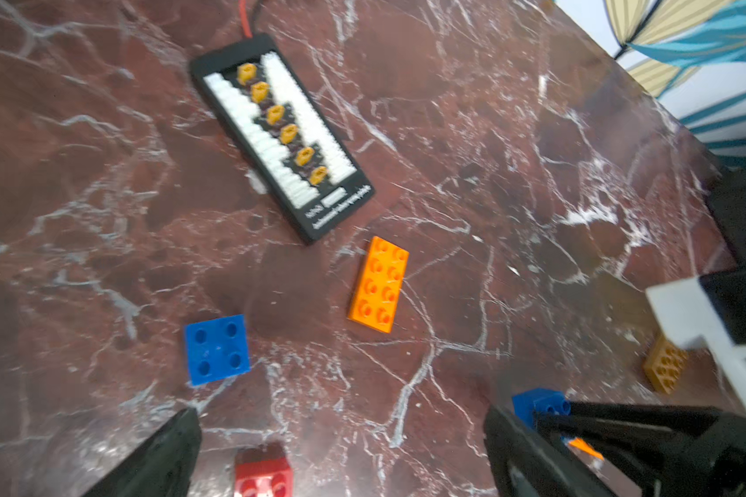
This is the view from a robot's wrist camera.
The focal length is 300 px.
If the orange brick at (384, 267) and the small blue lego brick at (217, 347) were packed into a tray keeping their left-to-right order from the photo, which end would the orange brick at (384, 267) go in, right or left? right
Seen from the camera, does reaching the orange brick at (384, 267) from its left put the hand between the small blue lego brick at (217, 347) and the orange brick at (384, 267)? yes
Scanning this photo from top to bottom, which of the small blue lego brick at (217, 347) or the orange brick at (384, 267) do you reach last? the small blue lego brick
